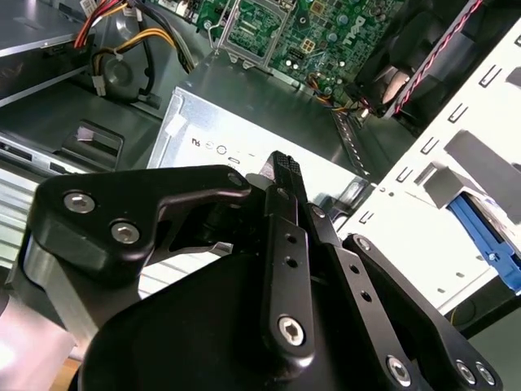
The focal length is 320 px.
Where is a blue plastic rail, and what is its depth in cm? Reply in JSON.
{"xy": [481, 231], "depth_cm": 31.1}
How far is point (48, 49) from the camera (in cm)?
24.7
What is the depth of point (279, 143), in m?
0.207
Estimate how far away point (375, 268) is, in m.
0.107
